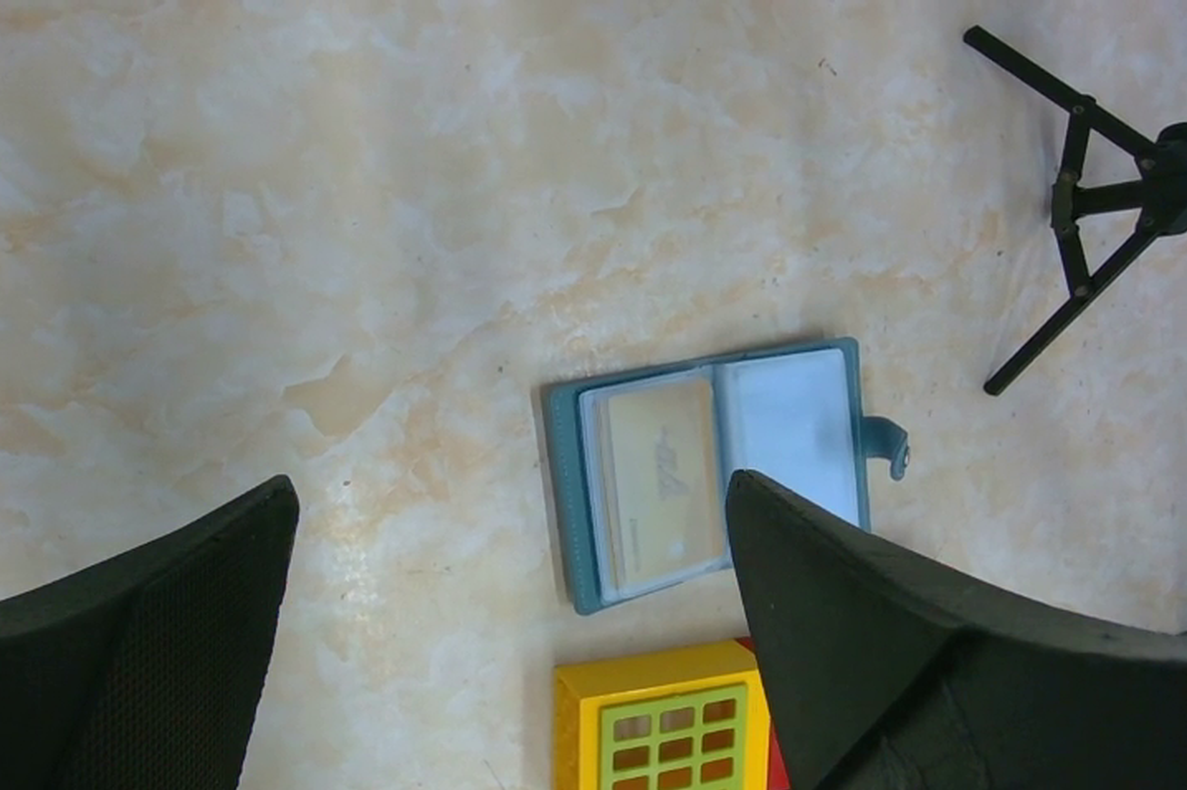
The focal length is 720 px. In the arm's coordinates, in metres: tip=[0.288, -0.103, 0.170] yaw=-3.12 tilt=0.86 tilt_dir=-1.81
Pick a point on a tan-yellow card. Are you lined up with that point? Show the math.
Tan-yellow card: at (667, 519)
Spot straight below the gripper: (405, 426)
Offset right in the image ≈ 0.117 m
Offset up in the image ≈ -0.044 m
Image right, in the arm's axes = (cos(yaw), sin(yaw)) = (cos(-3.12), sin(-3.12)) = (-1.000, -0.022)
Image up, in the arm's axes = (-sin(yaw), cos(yaw)) = (0.022, -1.000)
Move = offset right * image right + offset up * image up = 0.117 * (-1.000, -0.022) + (-0.044) * (0.022, -1.000) = (-0.118, 0.041) m
New position = tip + move = (0.288, -0.103) + (-0.118, 0.041) = (0.170, -0.062) m
Length of the move = sqrt((-0.118)^2 + 0.041^2) = 0.125 m
Lined up (within 0.02 m)? 0.125 >= 0.02, so no
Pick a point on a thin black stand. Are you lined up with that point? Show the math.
Thin black stand: at (1163, 194)
Spot straight below the gripper: (405, 426)
Offset right in the image ≈ 0.345 m
Offset up in the image ≈ 0.109 m
Image right, in the arm's axes = (cos(yaw), sin(yaw)) = (cos(-3.12), sin(-3.12)) = (-1.000, -0.022)
Image up, in the arm's axes = (-sin(yaw), cos(yaw)) = (0.022, -1.000)
Move = offset right * image right + offset up * image up = 0.345 * (-1.000, -0.022) + 0.109 * (0.022, -1.000) = (-0.343, -0.117) m
New position = tip + move = (0.288, -0.103) + (-0.343, -0.117) = (-0.055, -0.220) m
Length of the move = sqrt((-0.343)^2 + (-0.117)^2) = 0.362 m
Lined up (within 0.02 m)? 0.362 >= 0.02, so no
